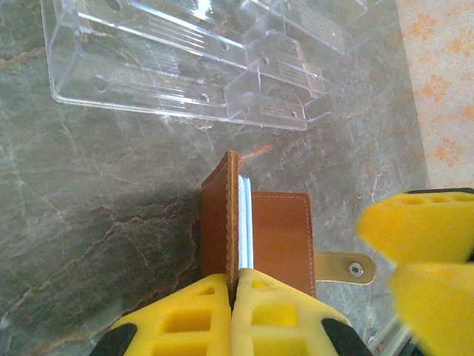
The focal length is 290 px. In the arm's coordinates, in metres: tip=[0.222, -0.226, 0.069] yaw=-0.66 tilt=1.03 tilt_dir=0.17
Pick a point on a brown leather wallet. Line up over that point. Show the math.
Brown leather wallet: pixel (284, 255)
Where the gripper would land: (142, 275)
Gap right in the image ≈ 0.079 m
Gap up in the image ≈ 0.009 m
Image right, in the arm's axes = (cos(yaw), sin(yaw)) = (cos(-0.66), sin(-0.66)) = (0.790, -0.613)
Image up, in the arm's axes = (-sin(yaw), cos(yaw)) = (0.613, 0.790)
Move = gap right · image right + gap up · image up = 0.079 · (0.790, -0.613) + 0.009 · (0.613, 0.790) = (0.068, -0.041) m
New position = tip + move = (0.222, -0.226) + (0.068, -0.041) = (0.290, -0.267) m
Length of the move = √(0.068² + (-0.041)²) = 0.079 m
Already lined up (within 0.02 m)? 0.079 ≥ 0.02, so no
